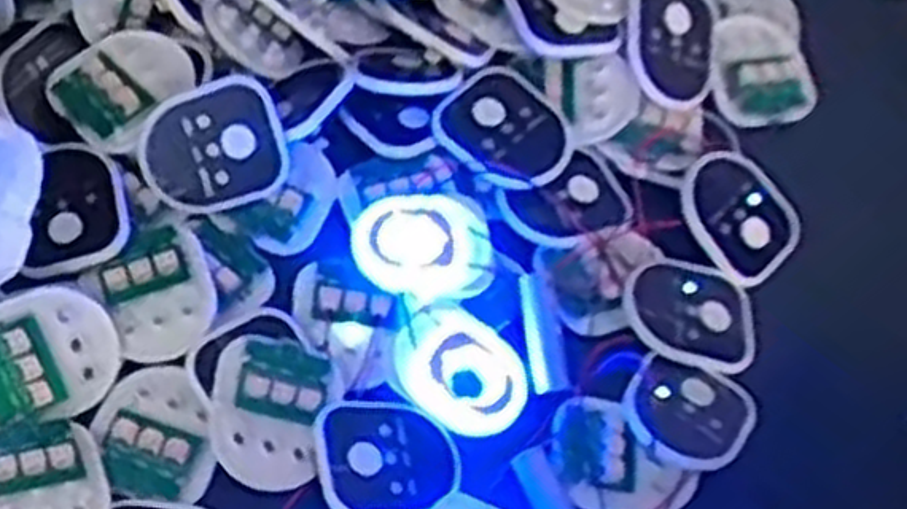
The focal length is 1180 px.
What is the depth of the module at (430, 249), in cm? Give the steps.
Edges: (350, 249), (492, 249)
Real size ≈ 5.8 cm
Size in pixels = 492 - 350 = 142 px
Depth = focal length * real size / size in pixels = 1180 * 5.8 / 142 = 48.2 cm
